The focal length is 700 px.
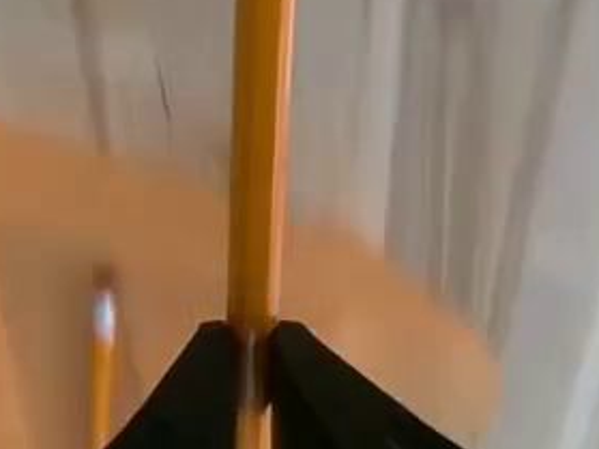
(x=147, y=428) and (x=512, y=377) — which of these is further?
(x=512, y=377)

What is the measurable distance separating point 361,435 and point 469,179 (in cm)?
18.5

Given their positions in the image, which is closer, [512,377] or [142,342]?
[142,342]

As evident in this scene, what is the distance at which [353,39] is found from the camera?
0.691ft

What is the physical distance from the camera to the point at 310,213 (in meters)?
0.24

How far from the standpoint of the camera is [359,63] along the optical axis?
21.5cm

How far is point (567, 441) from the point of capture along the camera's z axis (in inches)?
12.93

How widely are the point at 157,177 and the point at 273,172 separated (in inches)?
4.83

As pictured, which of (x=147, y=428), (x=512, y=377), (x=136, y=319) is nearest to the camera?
(x=147, y=428)

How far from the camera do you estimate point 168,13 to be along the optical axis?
0.631ft

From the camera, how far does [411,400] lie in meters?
0.29

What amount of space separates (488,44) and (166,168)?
105mm

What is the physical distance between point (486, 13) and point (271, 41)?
143mm

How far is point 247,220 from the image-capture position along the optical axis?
0.328ft

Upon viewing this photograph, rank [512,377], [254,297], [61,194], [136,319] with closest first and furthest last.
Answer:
[254,297], [61,194], [136,319], [512,377]

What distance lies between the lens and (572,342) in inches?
11.71

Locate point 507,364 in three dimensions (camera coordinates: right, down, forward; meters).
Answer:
(0.082, 0.056, 0.295)

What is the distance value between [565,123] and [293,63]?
96 millimetres

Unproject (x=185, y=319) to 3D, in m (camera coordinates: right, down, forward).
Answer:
(-0.041, 0.033, 0.243)

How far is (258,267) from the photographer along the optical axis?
0.333 ft

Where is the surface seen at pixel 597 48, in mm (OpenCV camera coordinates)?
(91, -55, 234)

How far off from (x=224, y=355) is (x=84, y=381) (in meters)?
0.17

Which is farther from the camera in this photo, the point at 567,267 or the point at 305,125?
the point at 567,267
